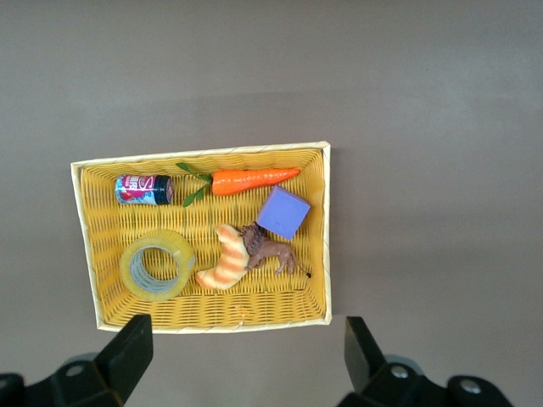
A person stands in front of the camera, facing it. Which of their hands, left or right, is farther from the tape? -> left
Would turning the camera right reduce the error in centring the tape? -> no
